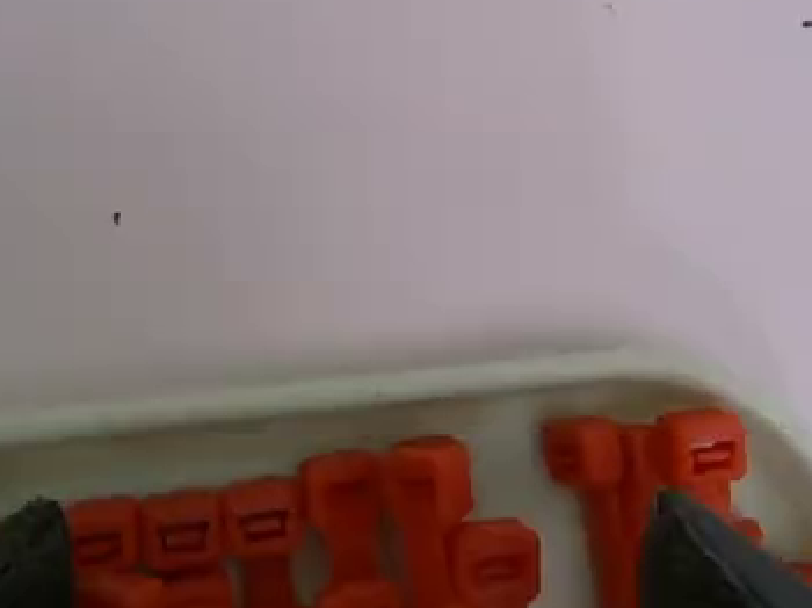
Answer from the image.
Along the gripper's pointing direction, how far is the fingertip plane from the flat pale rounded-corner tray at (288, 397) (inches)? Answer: 0.6
